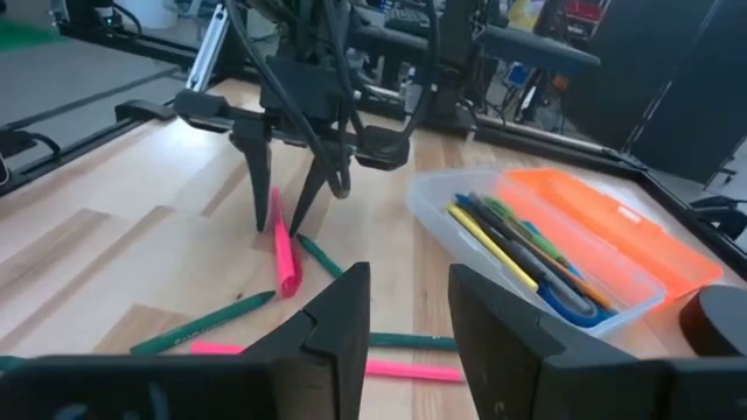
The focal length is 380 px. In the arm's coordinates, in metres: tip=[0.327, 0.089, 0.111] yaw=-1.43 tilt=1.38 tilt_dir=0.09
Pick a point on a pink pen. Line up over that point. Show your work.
Pink pen: at (379, 368)
Going straight down, the gripper lands: below the image
Error right in the image ≈ 0.026 m
Error up in the image ≈ 0.064 m
Image right, in the arm's axes = (cos(yaw), sin(yaw)) = (cos(-1.43), sin(-1.43)) = (0.140, -0.990)
Image up, in the arm's axes = (-sin(yaw), cos(yaw)) = (0.990, 0.140)
Move = error right × image right + error up × image up = 0.026 × (0.140, -0.990) + 0.064 × (0.990, 0.140) = (0.067, -0.017) m
Goal = tip + move = (0.327, 0.089) + (0.067, -0.017) = (0.394, 0.072) m
Distance to move = √(0.067² + (-0.017)²) = 0.069 m
Lined up already (within 0.02 m)? 0.069 ≥ 0.02, so no
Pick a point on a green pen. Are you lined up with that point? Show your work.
Green pen: at (214, 320)
Going straight down, the gripper lands: below the image
Error right in the image ≈ -0.078 m
Error up in the image ≈ 0.079 m
Image right, in the arm's axes = (cos(yaw), sin(yaw)) = (cos(-1.43), sin(-1.43)) = (0.140, -0.990)
Image up, in the arm's axes = (-sin(yaw), cos(yaw)) = (0.990, 0.140)
Move = error right × image right + error up × image up = -0.078 × (0.140, -0.990) + 0.079 × (0.990, 0.140) = (0.067, 0.088) m
Goal = tip + move = (0.327, 0.089) + (0.067, 0.088) = (0.394, 0.177) m
Distance to move = √(0.067² + 0.088²) = 0.111 m
Lined up (within 0.02 m)? 0.111 ≥ 0.02, so no
